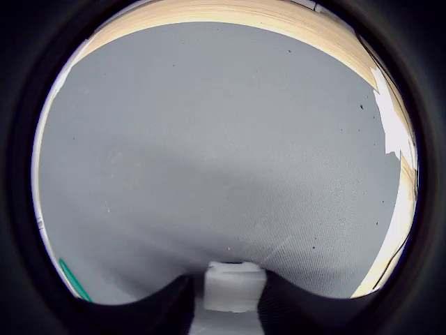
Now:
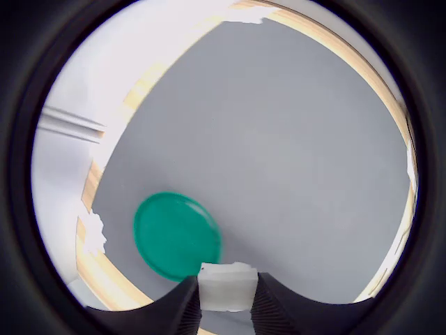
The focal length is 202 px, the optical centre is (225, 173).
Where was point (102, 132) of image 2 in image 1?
[41, 221]
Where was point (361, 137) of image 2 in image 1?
[96, 184]
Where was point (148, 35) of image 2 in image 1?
out of view
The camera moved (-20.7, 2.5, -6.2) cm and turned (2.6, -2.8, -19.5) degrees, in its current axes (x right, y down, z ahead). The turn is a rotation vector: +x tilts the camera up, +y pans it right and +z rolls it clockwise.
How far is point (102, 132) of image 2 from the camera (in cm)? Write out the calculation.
Same point in image 1: (41, 221)
Lens distortion: too large to triangulate
Depth ≈ 18.2 cm
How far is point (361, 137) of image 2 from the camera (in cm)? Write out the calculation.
Same point in image 1: (96, 184)
Lens distortion: too large to triangulate
Depth ≈ 14.8 cm
